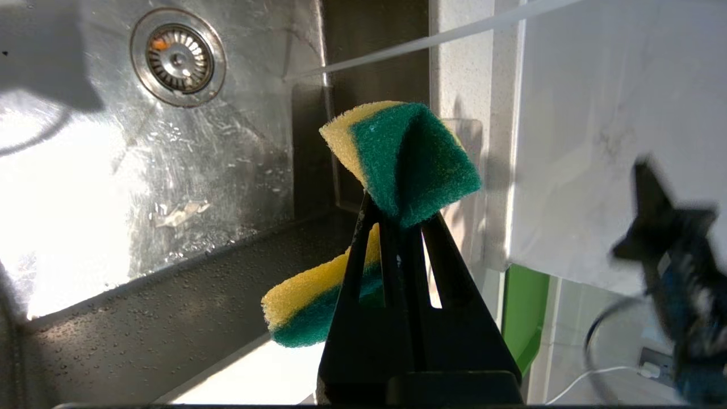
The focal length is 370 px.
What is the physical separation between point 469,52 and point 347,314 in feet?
1.829

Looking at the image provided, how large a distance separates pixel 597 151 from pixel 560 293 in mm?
619

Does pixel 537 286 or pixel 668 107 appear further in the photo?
pixel 537 286

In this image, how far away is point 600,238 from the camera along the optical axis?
1.972 feet

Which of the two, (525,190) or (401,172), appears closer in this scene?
(401,172)

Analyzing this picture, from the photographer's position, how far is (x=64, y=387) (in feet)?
1.074

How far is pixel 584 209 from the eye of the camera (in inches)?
23.69

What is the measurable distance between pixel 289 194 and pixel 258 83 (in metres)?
0.179

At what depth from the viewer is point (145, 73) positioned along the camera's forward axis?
447 mm

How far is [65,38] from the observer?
1.266ft

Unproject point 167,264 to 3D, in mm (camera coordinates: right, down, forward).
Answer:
(-263, 73, 494)

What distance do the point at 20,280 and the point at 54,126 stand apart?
0.165 meters

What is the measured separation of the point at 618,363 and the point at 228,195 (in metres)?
1.088

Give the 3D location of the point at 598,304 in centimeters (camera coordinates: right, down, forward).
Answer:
(62.6, 25.3, 99.4)

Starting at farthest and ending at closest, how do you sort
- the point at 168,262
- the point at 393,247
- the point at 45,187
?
the point at 168,262 > the point at 45,187 > the point at 393,247

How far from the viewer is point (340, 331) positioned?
8.0cm

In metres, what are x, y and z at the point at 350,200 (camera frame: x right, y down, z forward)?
(-0.026, -0.017, 0.678)

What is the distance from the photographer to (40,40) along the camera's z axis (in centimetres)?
37.1

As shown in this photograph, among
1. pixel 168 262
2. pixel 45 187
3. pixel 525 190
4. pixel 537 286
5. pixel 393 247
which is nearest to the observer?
pixel 393 247

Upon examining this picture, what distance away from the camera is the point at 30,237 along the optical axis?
39.0 cm

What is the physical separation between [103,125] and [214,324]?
10.23 inches

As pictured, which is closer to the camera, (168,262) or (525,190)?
(168,262)

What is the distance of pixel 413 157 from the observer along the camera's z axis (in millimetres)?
107
